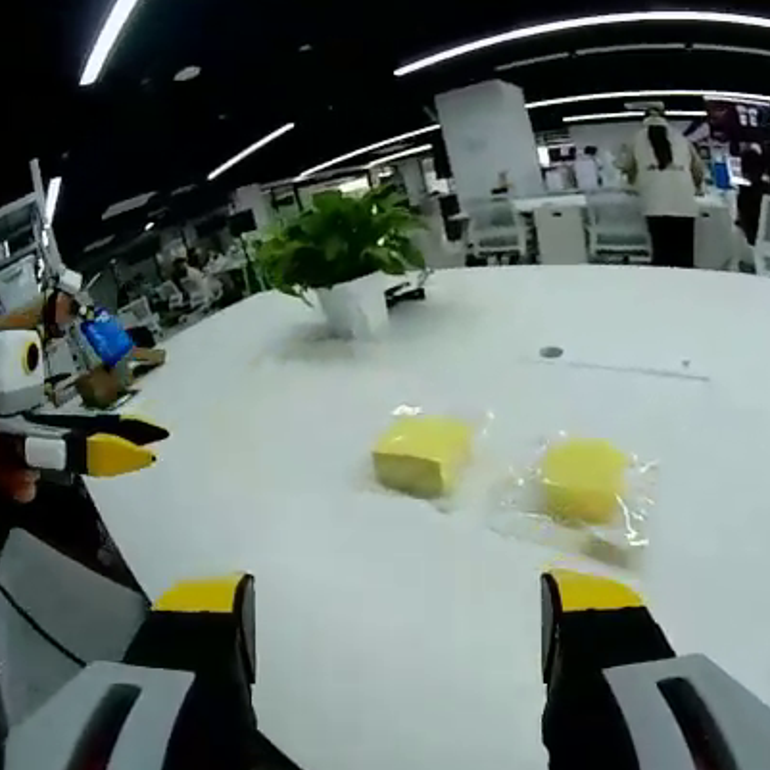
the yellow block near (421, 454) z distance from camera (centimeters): 39.6
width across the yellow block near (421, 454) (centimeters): 9.9
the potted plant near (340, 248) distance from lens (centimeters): 75.7
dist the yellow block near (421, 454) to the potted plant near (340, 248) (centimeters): 52.2
